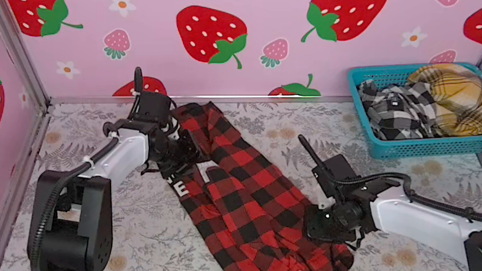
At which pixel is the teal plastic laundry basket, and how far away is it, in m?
(407, 109), 1.086 m
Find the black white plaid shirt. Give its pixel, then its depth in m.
(395, 112), 1.071 m
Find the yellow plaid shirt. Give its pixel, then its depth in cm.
(462, 100), 108.8 cm
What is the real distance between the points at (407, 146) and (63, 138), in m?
0.855
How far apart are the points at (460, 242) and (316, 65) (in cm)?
75.7
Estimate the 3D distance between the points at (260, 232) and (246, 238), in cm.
3.5
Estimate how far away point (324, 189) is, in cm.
80.2
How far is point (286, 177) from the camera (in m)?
1.065
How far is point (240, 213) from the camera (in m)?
0.967
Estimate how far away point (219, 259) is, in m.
0.932
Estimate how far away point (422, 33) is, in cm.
111.9
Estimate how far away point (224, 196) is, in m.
0.989
